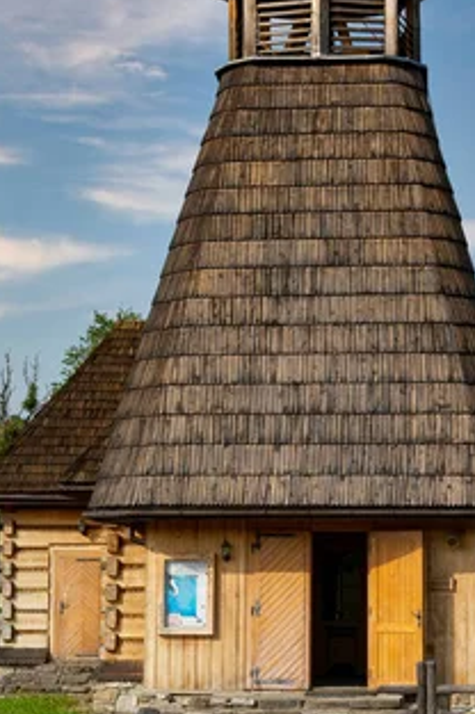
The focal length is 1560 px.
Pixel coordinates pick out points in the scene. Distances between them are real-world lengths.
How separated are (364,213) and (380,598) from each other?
199 inches

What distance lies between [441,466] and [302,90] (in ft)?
19.2

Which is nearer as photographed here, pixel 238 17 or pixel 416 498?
pixel 416 498

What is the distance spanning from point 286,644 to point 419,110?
24.7 ft

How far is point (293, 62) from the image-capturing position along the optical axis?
21.6 m

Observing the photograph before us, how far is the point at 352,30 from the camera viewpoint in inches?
865

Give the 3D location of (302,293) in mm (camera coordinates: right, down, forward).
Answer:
(836, -821, 20029)

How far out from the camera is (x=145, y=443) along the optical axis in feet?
64.4

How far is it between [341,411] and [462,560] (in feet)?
7.73

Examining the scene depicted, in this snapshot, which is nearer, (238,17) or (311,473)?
(311,473)

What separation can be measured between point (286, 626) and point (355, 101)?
718cm

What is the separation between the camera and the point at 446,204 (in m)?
20.8

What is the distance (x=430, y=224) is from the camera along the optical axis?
20.3 m

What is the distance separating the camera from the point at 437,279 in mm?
19901

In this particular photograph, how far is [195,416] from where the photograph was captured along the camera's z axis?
19550 mm

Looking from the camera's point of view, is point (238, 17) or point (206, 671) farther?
point (238, 17)

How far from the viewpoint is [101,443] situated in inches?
961

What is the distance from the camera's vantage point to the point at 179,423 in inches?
771

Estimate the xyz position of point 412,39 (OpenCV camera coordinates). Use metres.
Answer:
(2.49, -4.53, 22.21)

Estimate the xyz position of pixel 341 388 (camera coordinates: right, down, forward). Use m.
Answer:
(1.29, 0.40, 19.39)

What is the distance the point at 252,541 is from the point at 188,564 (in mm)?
845
